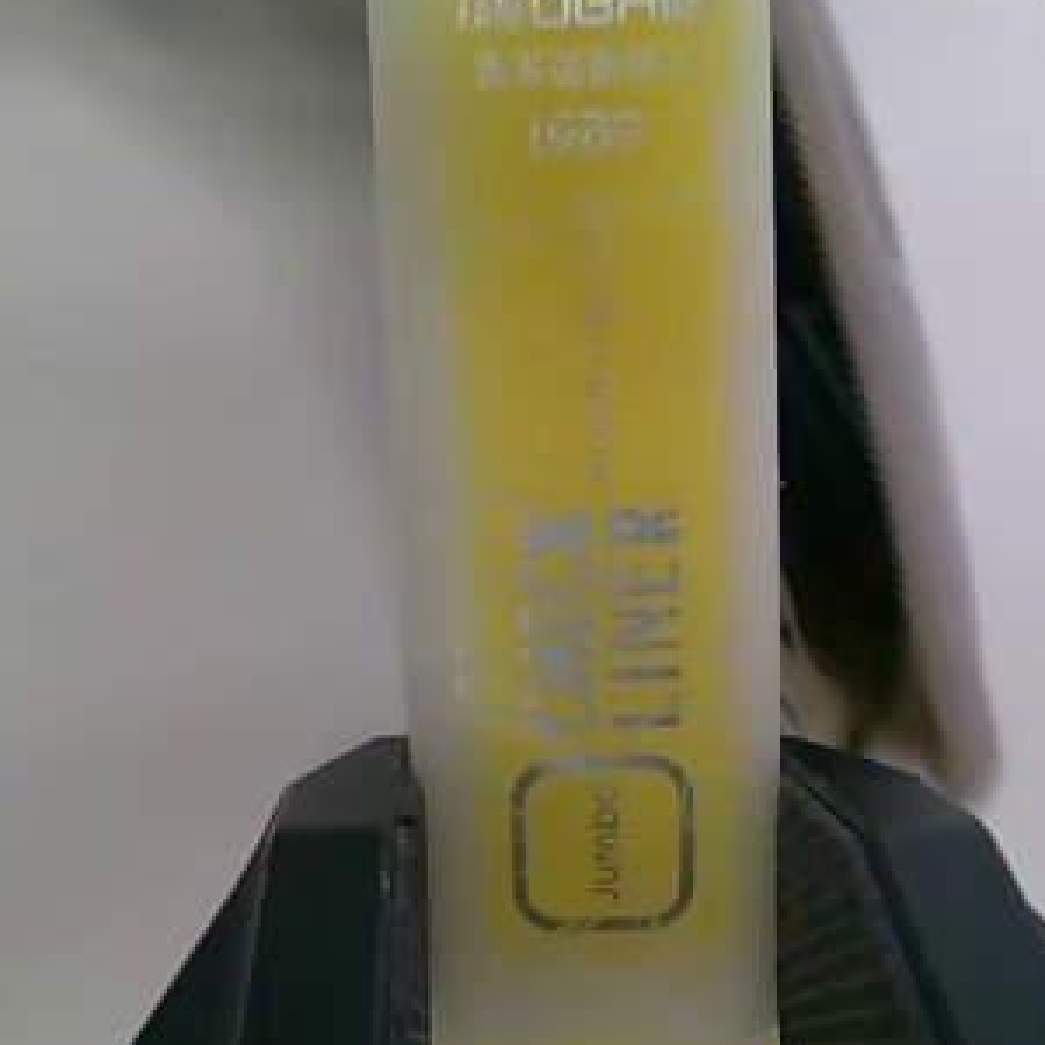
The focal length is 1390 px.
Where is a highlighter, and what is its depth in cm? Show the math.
Position in the image: (569, 15)
Edge pixels: (407, 694), (780, 681)
Apparent size = √((780 - 407)² + (694 - 681)²) = 373 px
Physical size ≈ 2.4 cm
Depth = focal length × physical size / apparent size = 1390 × 2.4 / 373 = 8.9 cm
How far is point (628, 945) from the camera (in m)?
0.087
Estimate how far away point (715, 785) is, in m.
0.086
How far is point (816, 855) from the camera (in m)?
0.081
